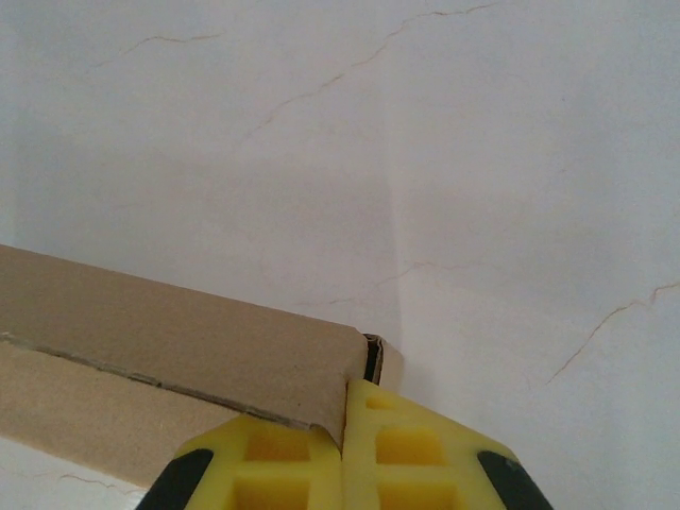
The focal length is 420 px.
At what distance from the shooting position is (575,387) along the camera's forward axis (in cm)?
23.8

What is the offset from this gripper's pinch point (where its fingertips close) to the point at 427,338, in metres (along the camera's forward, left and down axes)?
(0.166, -0.054, 0.018)

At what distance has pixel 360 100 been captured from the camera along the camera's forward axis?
321mm

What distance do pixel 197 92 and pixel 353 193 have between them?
6.63 inches

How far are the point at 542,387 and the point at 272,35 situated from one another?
33.8cm

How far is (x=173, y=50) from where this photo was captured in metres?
0.370

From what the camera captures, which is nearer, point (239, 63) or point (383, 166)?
point (383, 166)

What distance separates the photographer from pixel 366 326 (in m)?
0.268

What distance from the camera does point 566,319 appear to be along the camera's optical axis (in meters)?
0.250

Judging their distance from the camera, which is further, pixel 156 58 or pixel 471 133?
pixel 156 58

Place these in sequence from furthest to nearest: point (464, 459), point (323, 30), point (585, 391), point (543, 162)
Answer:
point (323, 30) > point (543, 162) > point (585, 391) > point (464, 459)

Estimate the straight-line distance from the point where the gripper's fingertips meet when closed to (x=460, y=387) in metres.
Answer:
0.176

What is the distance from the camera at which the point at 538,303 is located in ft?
0.838

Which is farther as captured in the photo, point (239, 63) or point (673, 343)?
point (239, 63)

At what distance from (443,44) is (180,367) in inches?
12.95

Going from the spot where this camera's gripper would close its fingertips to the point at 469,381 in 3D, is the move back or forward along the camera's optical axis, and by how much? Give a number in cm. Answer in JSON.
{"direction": "forward", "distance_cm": 15.4}

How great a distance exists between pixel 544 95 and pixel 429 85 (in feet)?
0.268

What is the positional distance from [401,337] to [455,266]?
5.8 cm

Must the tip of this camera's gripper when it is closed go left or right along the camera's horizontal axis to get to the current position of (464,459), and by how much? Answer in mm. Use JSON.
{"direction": "right", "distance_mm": 17}

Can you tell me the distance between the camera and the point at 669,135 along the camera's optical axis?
0.897 ft

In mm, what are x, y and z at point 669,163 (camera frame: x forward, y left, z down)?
(268, -215, -60)

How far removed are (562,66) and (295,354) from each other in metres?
0.319

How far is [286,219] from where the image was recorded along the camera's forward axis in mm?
301

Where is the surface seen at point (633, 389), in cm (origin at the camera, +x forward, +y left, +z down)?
(23.3, -16.7, 7.6)

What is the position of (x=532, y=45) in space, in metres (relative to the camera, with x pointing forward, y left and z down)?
(0.311, -0.147, -0.158)

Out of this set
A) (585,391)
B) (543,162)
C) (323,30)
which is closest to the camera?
(585,391)

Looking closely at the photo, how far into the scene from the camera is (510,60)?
1.018 ft
